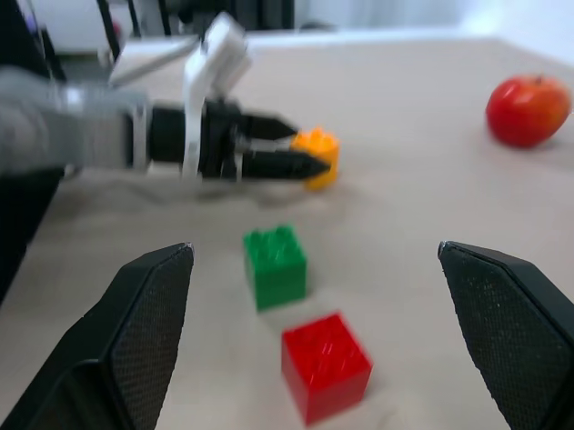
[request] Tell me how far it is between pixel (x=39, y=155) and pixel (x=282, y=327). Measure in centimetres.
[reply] About 20.3 cm
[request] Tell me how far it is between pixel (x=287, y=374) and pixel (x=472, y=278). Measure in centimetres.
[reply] About 12.0 cm
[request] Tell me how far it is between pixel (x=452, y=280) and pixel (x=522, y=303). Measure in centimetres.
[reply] About 2.7 cm
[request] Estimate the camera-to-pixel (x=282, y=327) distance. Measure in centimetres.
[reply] About 21.7 cm
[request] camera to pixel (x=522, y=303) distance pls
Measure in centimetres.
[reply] About 6.9 cm
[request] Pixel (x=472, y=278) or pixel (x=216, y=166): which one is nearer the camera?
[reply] Pixel (x=472, y=278)
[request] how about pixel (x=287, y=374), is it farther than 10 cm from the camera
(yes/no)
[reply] Yes
